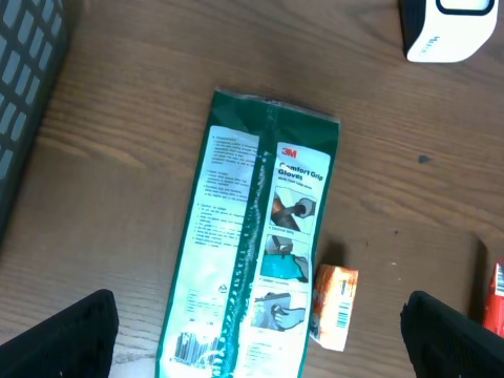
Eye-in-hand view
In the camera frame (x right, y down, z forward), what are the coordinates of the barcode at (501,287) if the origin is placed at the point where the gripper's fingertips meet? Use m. [0.260, 0.070, 0.264]
